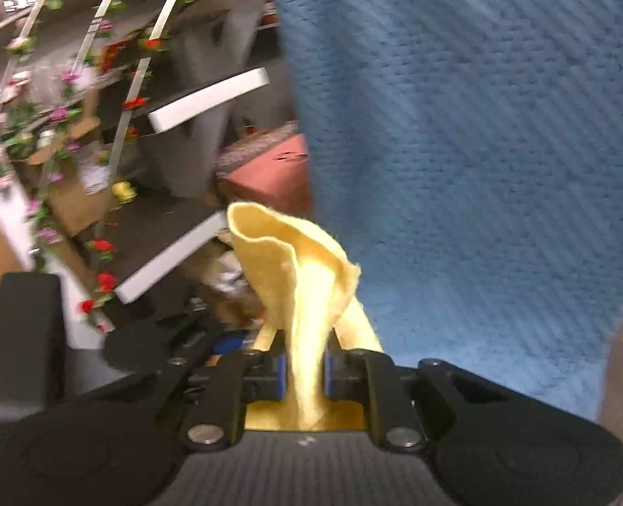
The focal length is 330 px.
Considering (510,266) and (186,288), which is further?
(186,288)

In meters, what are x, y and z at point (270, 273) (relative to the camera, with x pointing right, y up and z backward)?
(-0.015, -0.007, -0.122)

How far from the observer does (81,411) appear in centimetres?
5.4

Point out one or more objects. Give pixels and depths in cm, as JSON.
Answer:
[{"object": "cloth", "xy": [299, 269], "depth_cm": 11.7}]

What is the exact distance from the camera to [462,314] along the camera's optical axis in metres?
0.286

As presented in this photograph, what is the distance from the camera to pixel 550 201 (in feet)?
0.670

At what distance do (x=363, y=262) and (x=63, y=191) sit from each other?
0.774 m

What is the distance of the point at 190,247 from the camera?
565 mm

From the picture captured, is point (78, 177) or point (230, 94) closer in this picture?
point (230, 94)

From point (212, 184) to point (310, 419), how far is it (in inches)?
35.90

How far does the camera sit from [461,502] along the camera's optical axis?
0.123ft

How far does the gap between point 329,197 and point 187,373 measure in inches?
11.68

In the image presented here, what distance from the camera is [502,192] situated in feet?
0.760

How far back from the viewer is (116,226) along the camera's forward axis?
2.223 ft

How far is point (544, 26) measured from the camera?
0.143 m

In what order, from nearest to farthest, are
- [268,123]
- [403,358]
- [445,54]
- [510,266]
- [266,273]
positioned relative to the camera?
[266,273]
[445,54]
[510,266]
[403,358]
[268,123]

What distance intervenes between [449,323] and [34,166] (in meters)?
0.907

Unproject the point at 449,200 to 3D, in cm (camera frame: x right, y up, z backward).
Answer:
(11.8, 4.5, -26.6)
